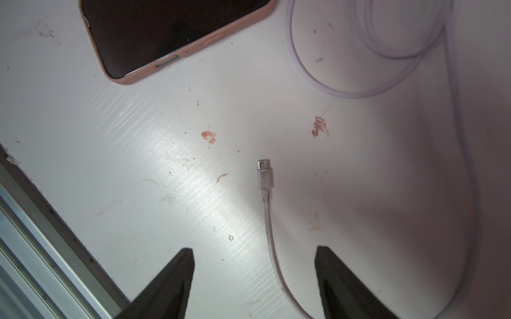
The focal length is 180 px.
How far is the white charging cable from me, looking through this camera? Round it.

Approximately 13 centimetres.

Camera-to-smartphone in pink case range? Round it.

Approximately 15 centimetres.

